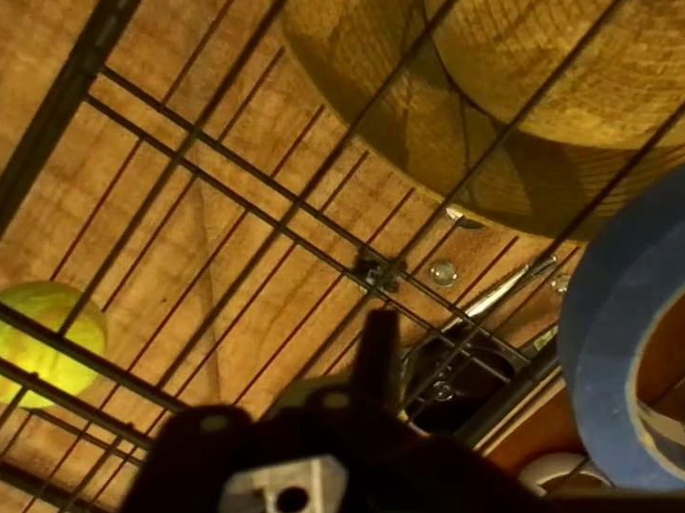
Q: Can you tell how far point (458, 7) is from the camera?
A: 0.222 m.
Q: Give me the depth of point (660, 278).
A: 0.152 m.
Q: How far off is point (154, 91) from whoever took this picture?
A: 0.488 m.
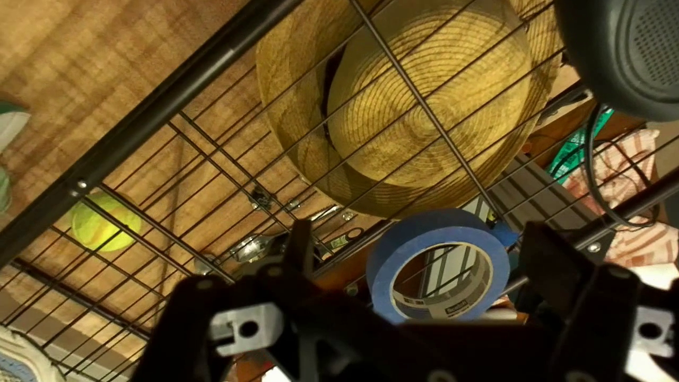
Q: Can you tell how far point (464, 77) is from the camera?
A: 0.301 m.
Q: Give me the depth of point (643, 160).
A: 0.669 m.
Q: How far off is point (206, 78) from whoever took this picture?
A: 0.217 m.
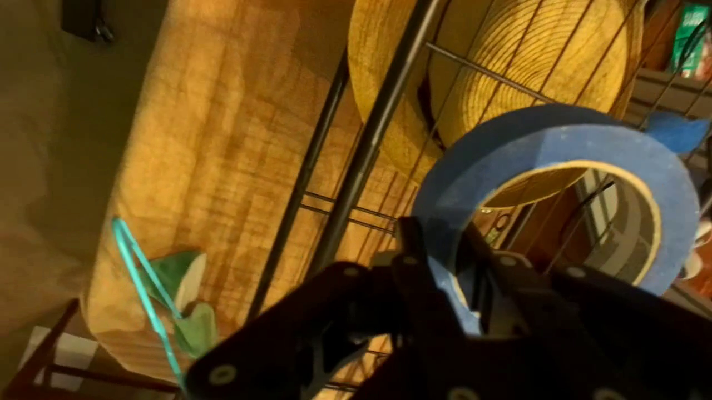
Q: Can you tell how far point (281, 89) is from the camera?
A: 0.540 m.
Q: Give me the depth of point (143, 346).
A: 0.668 m.
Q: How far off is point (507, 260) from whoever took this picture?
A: 0.128 m.
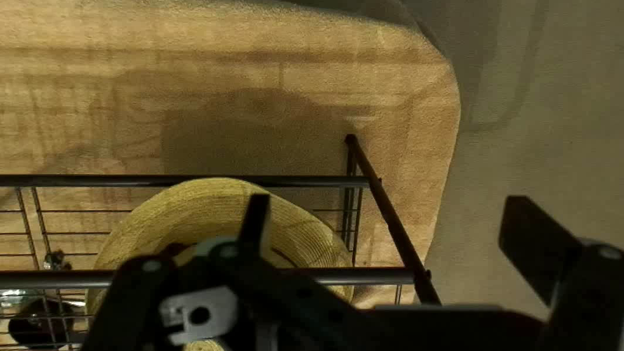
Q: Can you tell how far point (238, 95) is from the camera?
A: 0.589 m.
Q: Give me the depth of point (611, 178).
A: 1.203 m.
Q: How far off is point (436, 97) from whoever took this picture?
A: 0.611 m.
